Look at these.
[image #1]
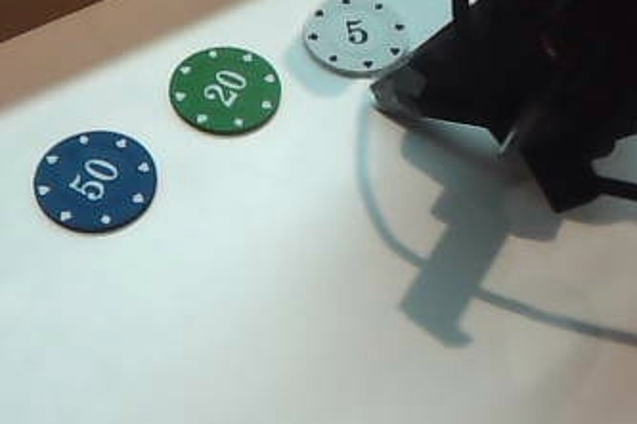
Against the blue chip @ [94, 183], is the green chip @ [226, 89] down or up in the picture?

up

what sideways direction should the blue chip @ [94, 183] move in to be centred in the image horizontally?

right

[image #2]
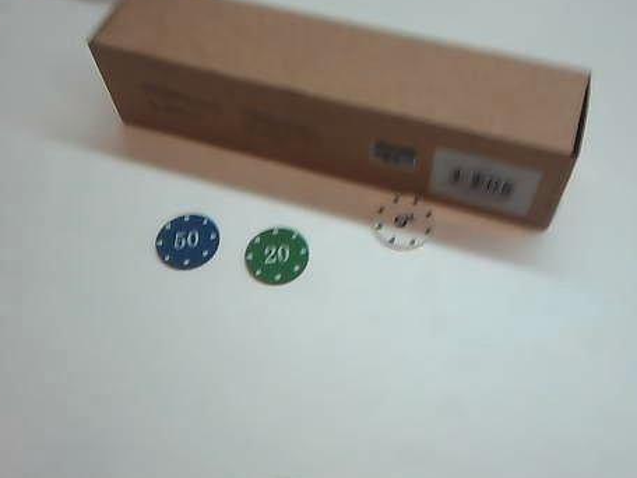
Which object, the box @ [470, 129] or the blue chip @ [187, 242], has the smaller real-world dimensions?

blue chip

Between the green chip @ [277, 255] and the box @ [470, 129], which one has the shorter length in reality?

green chip

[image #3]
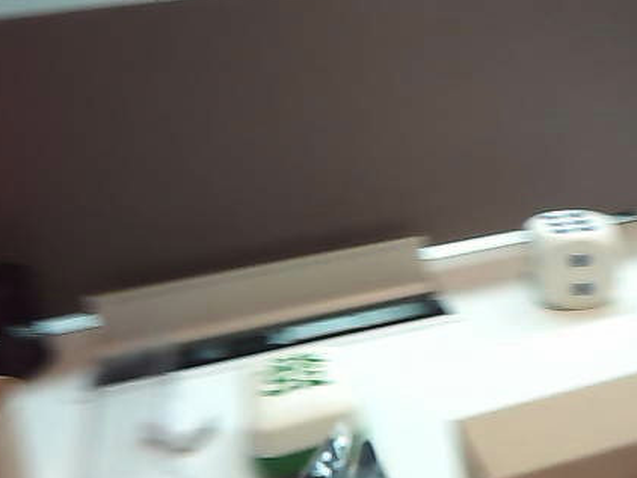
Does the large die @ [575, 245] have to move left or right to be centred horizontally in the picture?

left

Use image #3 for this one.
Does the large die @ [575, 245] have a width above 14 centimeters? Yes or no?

no

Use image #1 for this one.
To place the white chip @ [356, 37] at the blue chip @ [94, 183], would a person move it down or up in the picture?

down

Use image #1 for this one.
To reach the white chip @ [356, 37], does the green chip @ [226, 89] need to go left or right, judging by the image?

right

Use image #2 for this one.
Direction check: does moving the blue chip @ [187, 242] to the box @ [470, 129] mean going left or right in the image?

right

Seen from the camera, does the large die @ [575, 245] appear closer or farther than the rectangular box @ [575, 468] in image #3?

farther

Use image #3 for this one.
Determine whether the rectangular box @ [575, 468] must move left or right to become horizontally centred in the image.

left

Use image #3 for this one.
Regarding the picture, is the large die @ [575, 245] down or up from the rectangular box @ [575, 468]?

up

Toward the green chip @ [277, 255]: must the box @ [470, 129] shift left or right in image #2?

left

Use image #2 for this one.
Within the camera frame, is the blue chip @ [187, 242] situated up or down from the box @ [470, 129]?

down

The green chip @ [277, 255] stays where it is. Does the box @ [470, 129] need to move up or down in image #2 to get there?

down

